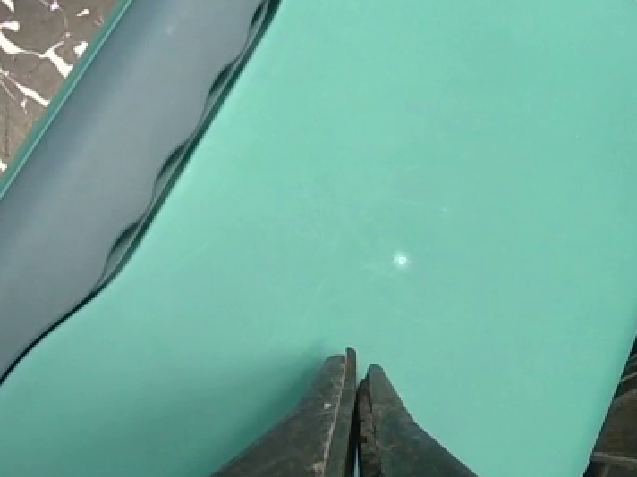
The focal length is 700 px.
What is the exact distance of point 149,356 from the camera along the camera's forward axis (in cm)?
13.3

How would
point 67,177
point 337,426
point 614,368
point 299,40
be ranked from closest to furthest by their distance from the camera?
point 337,426 < point 67,177 < point 299,40 < point 614,368

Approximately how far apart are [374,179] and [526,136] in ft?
0.149

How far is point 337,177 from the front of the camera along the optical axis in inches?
6.01

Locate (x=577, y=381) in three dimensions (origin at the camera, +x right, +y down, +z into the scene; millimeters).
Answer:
(67, 37, 175)

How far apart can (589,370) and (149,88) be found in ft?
0.416

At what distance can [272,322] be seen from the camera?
0.469ft

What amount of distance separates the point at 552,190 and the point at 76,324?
0.117 m

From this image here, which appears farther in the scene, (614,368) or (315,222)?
(614,368)

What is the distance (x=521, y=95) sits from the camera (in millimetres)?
175

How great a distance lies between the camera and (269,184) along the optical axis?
146 millimetres

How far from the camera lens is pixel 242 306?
141mm

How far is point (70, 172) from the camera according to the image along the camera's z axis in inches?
5.14

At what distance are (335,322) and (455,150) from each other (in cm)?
5.1

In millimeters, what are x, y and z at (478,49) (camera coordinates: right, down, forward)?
(39, -46, 170)

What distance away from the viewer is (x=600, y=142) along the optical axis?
0.185m

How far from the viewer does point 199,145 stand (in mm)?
141

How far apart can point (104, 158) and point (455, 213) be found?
0.078 metres

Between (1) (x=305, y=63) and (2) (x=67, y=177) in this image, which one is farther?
(1) (x=305, y=63)

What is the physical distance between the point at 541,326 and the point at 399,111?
0.064m

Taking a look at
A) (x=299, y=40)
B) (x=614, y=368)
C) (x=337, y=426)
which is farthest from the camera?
(x=614, y=368)

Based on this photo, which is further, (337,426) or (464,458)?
(464,458)

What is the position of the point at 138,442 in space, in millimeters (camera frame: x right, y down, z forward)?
(-33, 38, 130)
